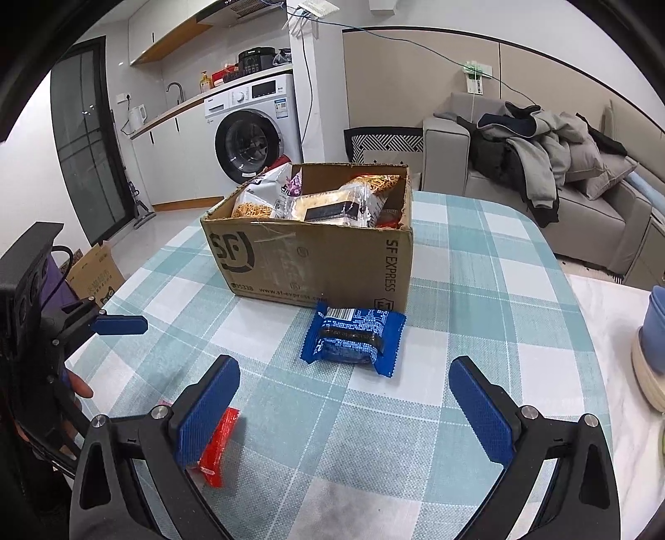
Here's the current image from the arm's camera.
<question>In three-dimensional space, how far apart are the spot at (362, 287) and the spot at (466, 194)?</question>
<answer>I get 969 millimetres.</answer>
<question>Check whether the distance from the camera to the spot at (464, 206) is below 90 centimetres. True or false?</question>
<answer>True</answer>
